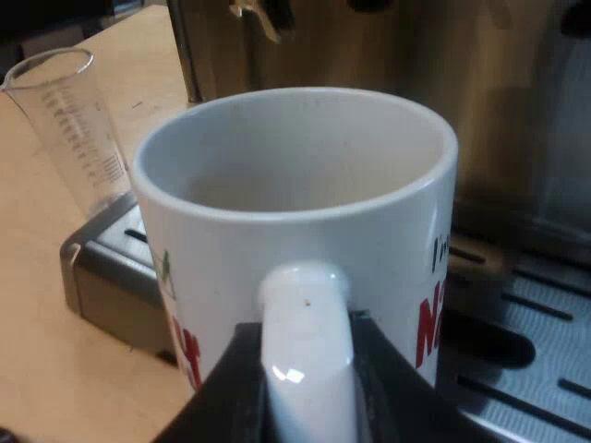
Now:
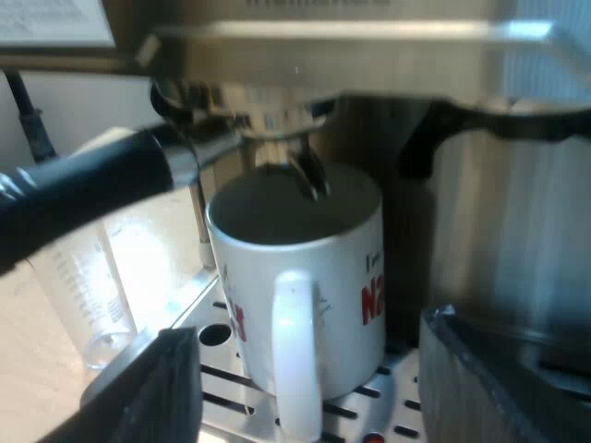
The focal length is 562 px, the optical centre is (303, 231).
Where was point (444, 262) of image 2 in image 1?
hidden
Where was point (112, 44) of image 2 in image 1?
out of view
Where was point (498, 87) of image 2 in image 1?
out of view
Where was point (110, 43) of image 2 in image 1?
out of view
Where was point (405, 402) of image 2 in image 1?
hidden
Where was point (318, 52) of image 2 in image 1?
out of view
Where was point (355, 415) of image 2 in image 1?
hidden
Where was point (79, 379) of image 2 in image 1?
hidden
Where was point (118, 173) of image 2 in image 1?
out of view
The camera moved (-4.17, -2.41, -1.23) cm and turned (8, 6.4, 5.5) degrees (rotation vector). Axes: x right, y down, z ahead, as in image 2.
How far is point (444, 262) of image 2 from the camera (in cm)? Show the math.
Match in image 1: hidden, so can't triangulate
Estimated depth: about 29.5 cm
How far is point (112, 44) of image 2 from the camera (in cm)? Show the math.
Match in image 1: out of view, so can't triangulate
Estimated depth: about 18.0 cm
